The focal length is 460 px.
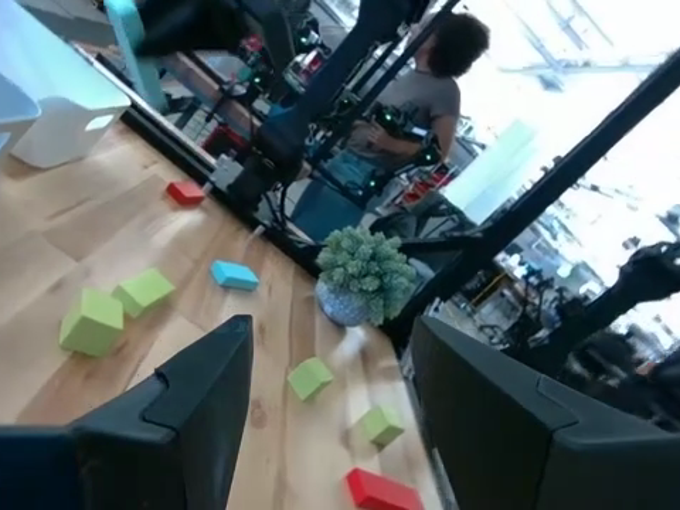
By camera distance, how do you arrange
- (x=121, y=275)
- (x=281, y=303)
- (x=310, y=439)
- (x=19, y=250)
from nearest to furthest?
(x=19, y=250) < (x=121, y=275) < (x=310, y=439) < (x=281, y=303)

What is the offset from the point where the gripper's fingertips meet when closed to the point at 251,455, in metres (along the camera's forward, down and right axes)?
(0.240, 0.136, -0.069)

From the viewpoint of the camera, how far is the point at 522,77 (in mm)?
4440

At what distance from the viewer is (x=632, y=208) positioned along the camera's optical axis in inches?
170.11

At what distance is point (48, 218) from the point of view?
1.245ft

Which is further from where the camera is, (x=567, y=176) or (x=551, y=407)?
(x=567, y=176)

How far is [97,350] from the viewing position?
303mm

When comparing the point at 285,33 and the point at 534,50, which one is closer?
the point at 285,33

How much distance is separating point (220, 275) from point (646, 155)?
15.651ft

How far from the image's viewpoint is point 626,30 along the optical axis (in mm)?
4044

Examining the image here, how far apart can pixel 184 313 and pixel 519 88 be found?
469.4 cm

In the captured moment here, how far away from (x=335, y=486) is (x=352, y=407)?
0.14 m

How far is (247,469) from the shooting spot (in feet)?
1.10

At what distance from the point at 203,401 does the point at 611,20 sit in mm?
5064

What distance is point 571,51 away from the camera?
4306 millimetres

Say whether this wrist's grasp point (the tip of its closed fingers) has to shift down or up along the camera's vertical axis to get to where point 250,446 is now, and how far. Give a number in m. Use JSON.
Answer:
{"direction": "down", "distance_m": 0.132}

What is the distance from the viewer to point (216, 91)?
1.76 metres

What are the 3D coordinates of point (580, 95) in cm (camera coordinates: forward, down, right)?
(433.5, -143.8, 215.5)

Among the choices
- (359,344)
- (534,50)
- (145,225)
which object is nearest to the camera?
(145,225)

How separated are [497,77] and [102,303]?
15.780 feet

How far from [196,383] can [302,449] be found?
0.37 m

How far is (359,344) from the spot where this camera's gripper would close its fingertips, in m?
0.61

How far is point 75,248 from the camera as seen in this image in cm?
37.7

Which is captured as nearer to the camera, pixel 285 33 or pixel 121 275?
pixel 285 33

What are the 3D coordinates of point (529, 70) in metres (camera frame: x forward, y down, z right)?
(4.429, -1.718, 1.746)

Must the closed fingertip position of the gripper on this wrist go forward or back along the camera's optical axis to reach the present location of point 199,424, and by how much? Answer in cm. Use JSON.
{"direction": "back", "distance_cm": 5.0}

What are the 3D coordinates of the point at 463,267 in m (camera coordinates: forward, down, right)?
(0.810, 0.021, 0.211)
